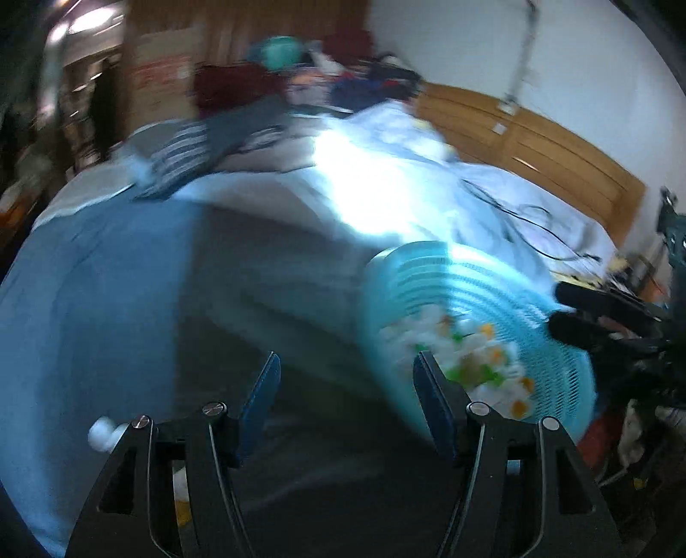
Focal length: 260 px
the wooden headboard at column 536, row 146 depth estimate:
0.866 m
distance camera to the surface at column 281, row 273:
0.437 m
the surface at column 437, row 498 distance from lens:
0.201 m
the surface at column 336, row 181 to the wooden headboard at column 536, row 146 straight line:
1.046 m
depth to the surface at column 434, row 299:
0.424 m
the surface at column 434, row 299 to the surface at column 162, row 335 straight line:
0.421 m
